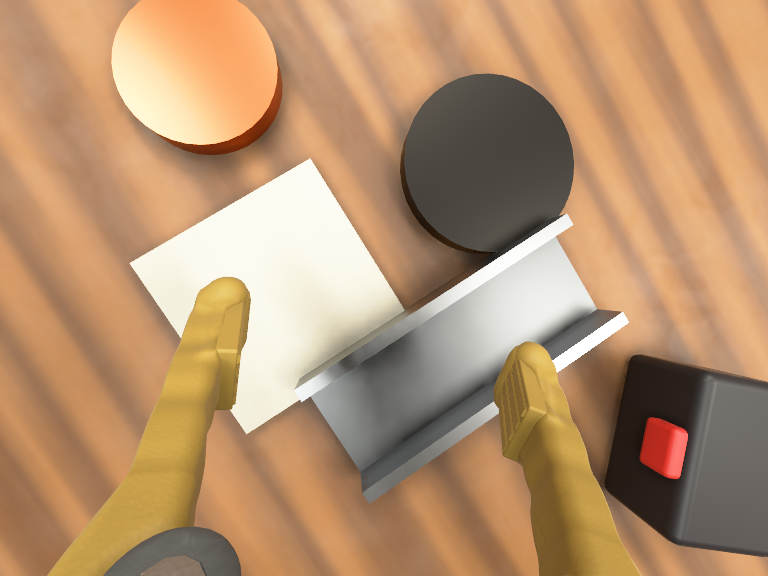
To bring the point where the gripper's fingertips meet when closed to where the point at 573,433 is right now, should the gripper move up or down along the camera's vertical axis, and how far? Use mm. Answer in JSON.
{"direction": "down", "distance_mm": 21}

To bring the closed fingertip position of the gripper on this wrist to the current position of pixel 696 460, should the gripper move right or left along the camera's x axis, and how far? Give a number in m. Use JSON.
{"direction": "right", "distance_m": 0.156}

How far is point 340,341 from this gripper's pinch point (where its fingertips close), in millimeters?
60

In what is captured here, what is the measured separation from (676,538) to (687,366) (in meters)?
0.085

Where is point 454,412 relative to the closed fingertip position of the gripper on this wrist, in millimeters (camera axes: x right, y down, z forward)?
(41, 49, 55)

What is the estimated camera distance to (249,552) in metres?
0.190

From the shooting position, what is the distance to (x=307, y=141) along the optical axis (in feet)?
0.626

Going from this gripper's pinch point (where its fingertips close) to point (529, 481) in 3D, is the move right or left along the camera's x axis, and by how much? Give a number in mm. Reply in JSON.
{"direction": "right", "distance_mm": 43}

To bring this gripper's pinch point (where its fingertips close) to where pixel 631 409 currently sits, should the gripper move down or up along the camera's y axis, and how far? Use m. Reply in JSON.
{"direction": "down", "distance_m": 0.052}

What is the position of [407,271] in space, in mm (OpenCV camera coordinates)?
(14, -10, 198)

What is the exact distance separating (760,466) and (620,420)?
0.193 feet

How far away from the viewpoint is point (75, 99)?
17.7cm

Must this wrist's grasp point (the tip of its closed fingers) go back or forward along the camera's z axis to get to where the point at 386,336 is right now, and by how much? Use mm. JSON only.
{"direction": "forward", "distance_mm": 36}

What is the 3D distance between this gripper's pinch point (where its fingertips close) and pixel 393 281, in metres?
0.068

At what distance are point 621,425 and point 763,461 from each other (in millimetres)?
59

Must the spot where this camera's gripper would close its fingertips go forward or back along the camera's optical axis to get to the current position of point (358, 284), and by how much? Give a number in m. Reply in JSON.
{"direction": "forward", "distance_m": 0.055}

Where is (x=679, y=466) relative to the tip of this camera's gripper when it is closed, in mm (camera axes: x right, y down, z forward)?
(150, 69, 35)

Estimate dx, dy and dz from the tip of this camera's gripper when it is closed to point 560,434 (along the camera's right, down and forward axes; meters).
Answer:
(0.051, 0.020, -0.040)

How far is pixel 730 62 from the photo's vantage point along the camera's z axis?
0.221m

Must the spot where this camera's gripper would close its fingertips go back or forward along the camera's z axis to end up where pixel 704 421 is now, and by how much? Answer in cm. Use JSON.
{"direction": "forward", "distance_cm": 3.2}
